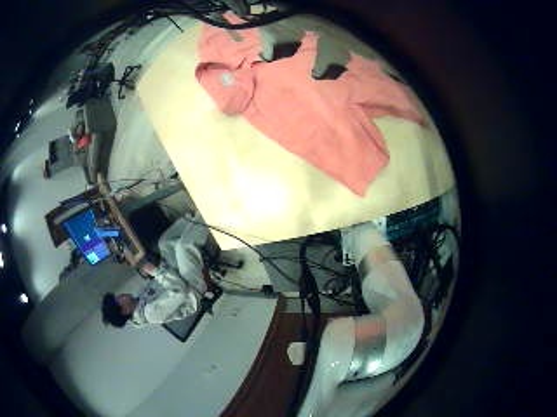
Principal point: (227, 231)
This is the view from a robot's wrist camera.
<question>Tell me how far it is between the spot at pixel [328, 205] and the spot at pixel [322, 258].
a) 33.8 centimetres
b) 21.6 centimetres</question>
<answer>a)</answer>
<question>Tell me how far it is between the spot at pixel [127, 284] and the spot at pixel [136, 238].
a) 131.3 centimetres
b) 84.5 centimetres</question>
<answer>a)</answer>
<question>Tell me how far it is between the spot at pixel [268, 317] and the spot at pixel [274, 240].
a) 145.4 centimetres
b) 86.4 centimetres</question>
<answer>a)</answer>
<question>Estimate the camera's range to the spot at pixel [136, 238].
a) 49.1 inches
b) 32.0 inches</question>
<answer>b)</answer>
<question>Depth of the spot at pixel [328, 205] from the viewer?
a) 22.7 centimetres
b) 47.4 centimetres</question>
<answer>a)</answer>
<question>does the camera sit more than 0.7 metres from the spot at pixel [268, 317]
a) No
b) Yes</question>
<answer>b)</answer>
